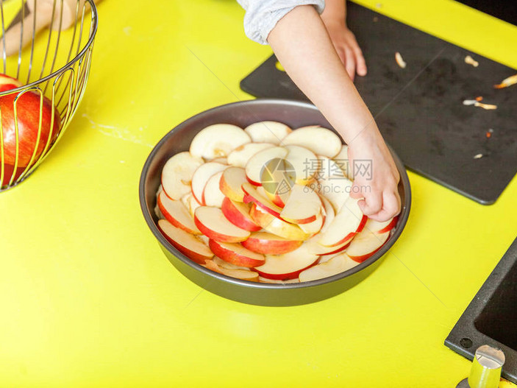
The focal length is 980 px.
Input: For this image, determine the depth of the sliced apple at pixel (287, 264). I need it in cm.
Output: about 89.9cm
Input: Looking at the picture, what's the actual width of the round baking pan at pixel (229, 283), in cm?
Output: about 21.8cm
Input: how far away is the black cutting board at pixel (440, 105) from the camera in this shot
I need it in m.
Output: about 1.092m
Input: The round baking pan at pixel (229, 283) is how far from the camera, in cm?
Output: about 84.1cm
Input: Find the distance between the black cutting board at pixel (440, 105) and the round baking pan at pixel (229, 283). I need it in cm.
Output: about 37.2cm
